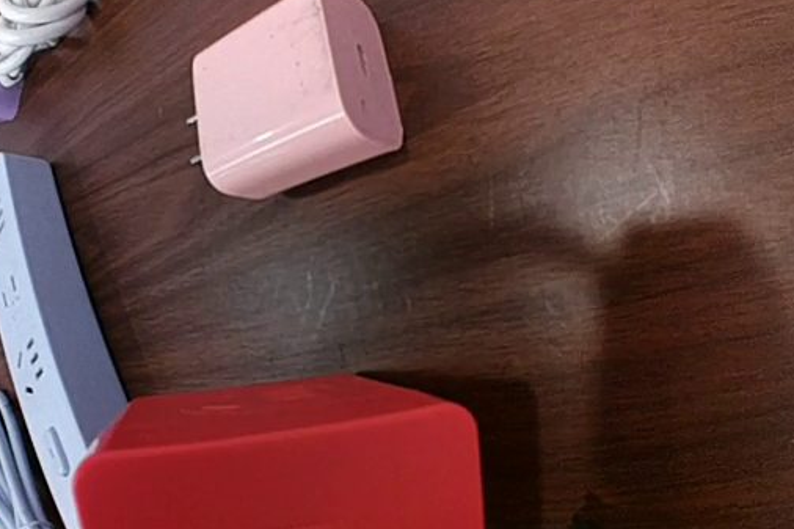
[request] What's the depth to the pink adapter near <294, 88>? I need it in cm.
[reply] 11 cm
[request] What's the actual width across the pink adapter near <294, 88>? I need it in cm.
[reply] 5 cm
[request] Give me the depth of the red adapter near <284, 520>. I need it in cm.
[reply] 6 cm
